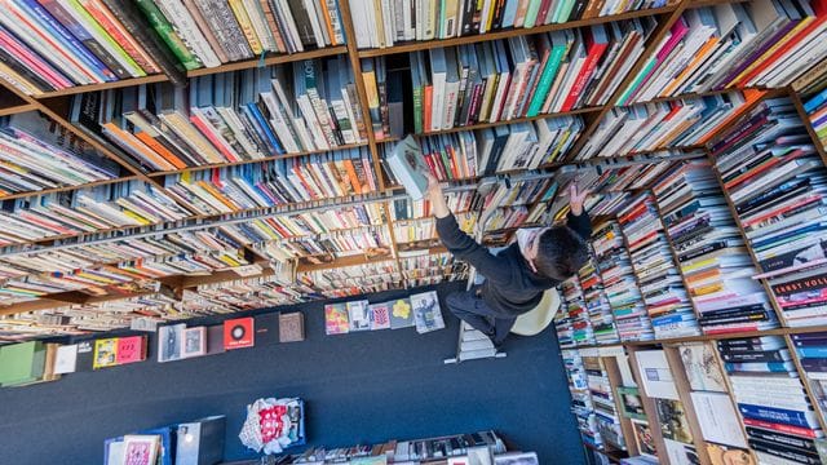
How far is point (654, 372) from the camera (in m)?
2.14
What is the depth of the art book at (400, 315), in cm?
383.7
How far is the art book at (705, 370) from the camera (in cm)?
183.4
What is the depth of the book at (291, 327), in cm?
383.2
